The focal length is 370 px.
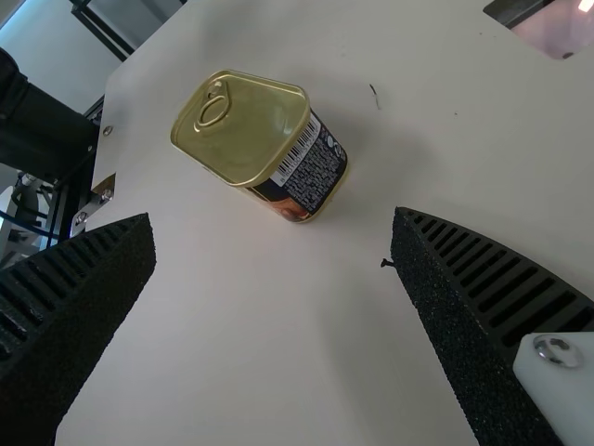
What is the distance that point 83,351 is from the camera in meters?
0.082

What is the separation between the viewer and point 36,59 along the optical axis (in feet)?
7.845

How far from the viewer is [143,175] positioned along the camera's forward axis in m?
0.335

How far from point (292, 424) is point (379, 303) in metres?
0.064

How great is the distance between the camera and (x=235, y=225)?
0.234m

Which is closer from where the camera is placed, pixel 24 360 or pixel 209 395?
pixel 24 360

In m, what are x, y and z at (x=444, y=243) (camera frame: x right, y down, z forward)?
(0.040, 0.006, 0.099)

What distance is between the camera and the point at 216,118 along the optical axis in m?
0.206

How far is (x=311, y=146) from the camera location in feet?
0.569

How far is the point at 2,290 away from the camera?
78 mm

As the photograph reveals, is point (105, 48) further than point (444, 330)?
Yes

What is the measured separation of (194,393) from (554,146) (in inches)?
8.14

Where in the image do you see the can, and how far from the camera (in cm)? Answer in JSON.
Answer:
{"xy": [243, 129], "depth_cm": 19.0}

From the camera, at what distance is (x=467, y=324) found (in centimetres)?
7.7

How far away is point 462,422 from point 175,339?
16.1cm

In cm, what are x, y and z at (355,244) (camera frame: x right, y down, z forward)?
(2.8, 1.1, 17.9)
